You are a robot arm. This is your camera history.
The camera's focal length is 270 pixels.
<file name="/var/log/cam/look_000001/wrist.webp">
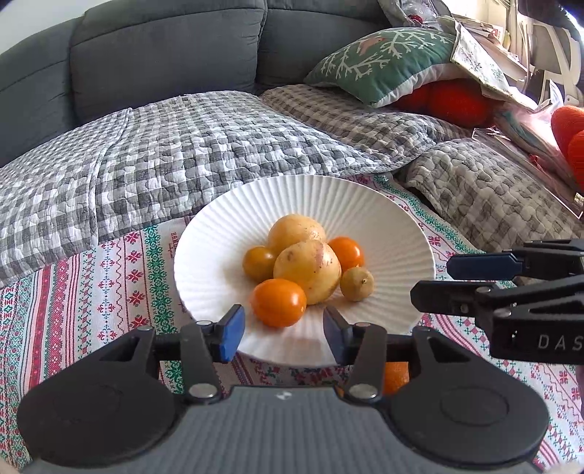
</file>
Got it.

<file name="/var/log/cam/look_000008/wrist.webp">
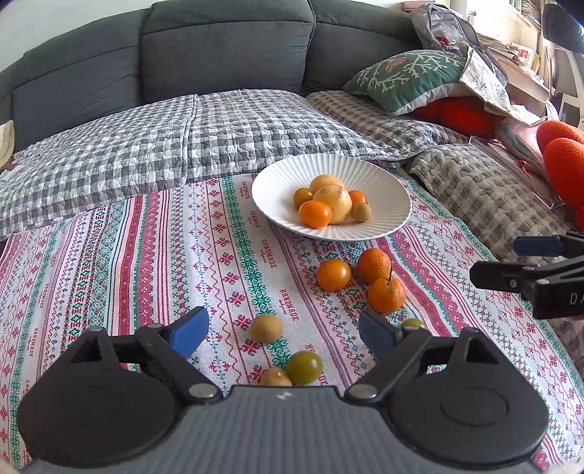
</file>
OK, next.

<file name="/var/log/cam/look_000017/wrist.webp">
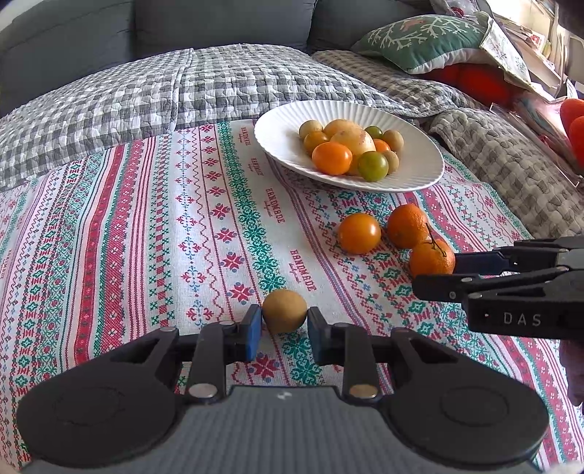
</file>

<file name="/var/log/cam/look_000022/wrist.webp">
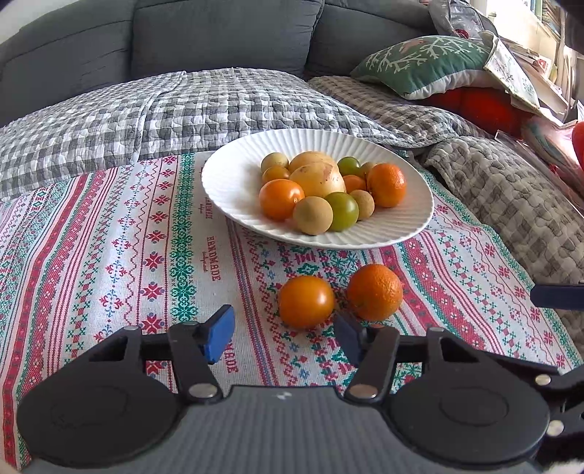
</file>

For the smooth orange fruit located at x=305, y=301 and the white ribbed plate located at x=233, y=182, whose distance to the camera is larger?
white ribbed plate
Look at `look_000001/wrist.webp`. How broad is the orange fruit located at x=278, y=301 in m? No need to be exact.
0.04
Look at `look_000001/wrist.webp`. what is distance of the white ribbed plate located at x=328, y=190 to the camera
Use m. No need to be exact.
0.28
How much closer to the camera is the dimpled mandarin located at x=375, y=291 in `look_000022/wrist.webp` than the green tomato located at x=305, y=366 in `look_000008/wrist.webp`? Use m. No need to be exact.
0.04
